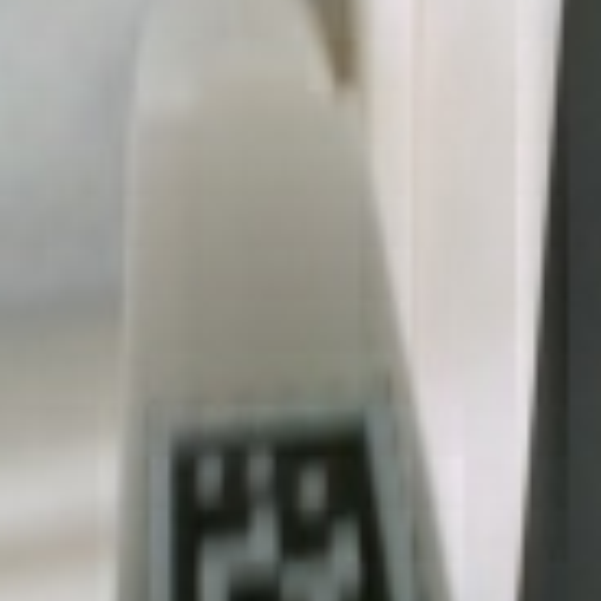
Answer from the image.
- the surface at (x=578, y=571) or the surface at (x=467, y=284) in front: The surface at (x=467, y=284).
- the surface at (x=303, y=329) camera range: 5 inches.
- farther from viewpoint the surface at (x=146, y=421) vs the surface at (x=401, y=277): The surface at (x=401, y=277).
- camera-to-surface at (x=493, y=545) distance: 7 inches.
